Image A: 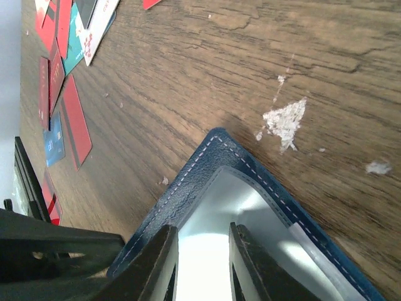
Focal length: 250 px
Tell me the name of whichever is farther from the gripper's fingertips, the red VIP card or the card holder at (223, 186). The red VIP card.
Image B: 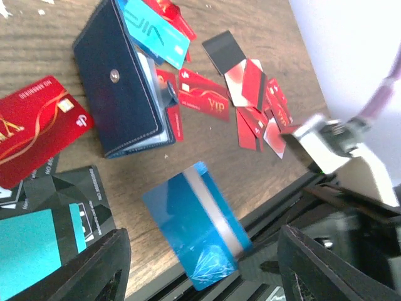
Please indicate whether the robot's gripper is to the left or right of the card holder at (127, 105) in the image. Right.
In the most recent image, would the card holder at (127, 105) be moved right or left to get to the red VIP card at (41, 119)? Left.
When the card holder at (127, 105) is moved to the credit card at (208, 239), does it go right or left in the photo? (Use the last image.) Right.
